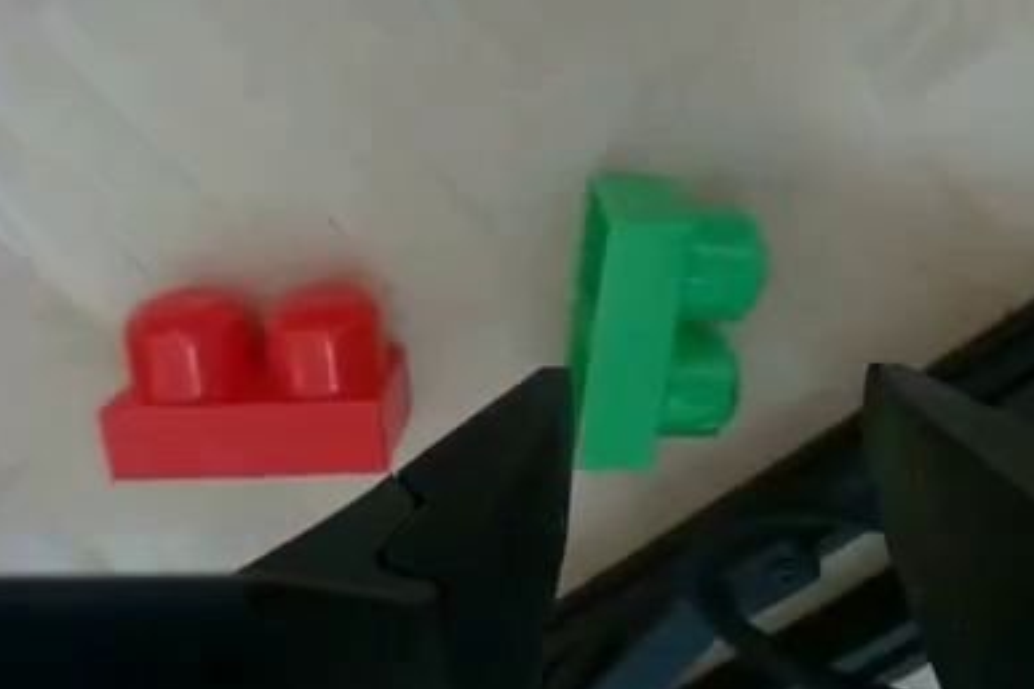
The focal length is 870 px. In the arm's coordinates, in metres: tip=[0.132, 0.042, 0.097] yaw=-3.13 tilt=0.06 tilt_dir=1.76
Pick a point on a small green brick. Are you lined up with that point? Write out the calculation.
Small green brick: at (671, 263)
Spot straight below the gripper: (672, 154)
Offset right in the image ~ -0.001 m
Offset up in the image ~ -0.016 m
Image right, in the arm's axes = (cos(yaw), sin(yaw)) = (cos(-3.13), sin(-3.13)) = (-1.000, -0.012)
Image up, in the arm's axes = (-sin(yaw), cos(yaw)) = (0.012, -1.000)
Move = offset right * image right + offset up * image up = -0.001 * (-1.000, -0.012) + (-0.016) * (0.012, -1.000) = (0.001, 0.016) m
New position = tip + move = (0.132, 0.042) + (0.001, 0.016) = (0.133, 0.058) m
Length of the move = sqrt(0.001**2 + 0.016**2) = 0.016 m
Lined up (within 0.02 m)? 0.016 < 0.02, so yes
